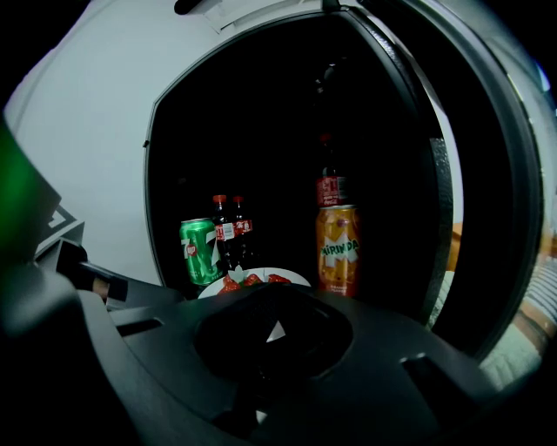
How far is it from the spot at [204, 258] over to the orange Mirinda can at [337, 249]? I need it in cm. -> It's about 19.6 centimetres.
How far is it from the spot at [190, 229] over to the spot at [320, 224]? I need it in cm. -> It's about 19.5 centimetres.
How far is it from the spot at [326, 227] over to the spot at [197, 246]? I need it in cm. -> It's about 19.2 centimetres.
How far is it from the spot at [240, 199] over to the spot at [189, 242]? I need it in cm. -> It's about 16.0 centimetres.
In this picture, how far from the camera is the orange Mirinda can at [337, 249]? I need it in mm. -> Somewhere near 137 millimetres.
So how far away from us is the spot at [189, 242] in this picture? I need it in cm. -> 18.5 centimetres from the camera.
